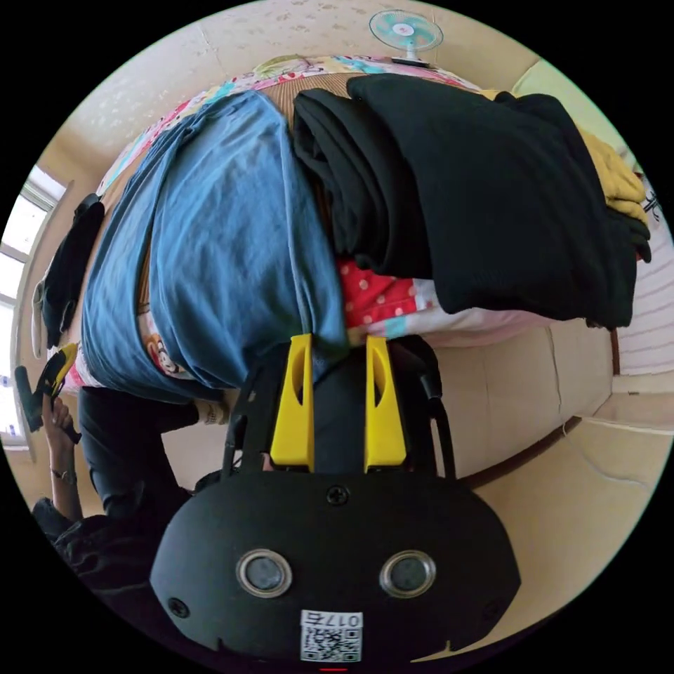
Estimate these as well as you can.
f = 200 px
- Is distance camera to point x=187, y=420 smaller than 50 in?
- Yes.
